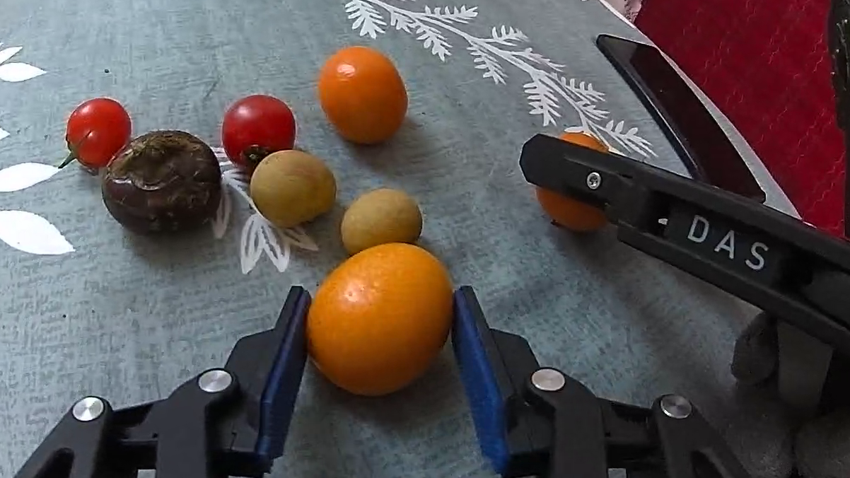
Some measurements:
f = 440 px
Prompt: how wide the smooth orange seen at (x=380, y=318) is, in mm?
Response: Looks like 42 millimetres.

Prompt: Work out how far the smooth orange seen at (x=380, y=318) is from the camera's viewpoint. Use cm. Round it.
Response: 10 centimetres, roughly.

